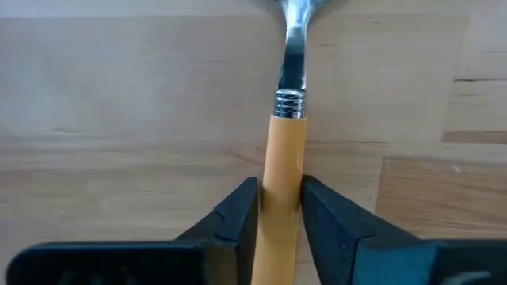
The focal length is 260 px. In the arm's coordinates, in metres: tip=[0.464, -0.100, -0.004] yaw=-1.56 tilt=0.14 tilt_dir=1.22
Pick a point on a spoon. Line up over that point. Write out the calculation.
Spoon: at (286, 142)
Where the gripper would land: (282, 187)
Error right in the picture ≈ 0.001 m
Error up in the picture ≈ 0.023 m
Picture right, in the arm's axes = (cos(yaw), sin(yaw)) = (cos(-1.56), sin(-1.56)) = (0.011, -1.000)
Picture up, in the arm's axes = (-sin(yaw), cos(yaw)) = (1.000, 0.011)
Move = error right × picture right + error up × picture up = 0.001 × (0.011, -1.000) + 0.023 × (1.000, 0.011) = (0.023, -0.001) m
Target = tip + move = (0.464, -0.100) + (0.023, -0.001) = (0.487, -0.101) m
Distance to move = √(0.023² + (-0.001)²) = 0.023 m
Lined up to begin with (within 0.02 m)? 0.023 ≥ 0.02, so no
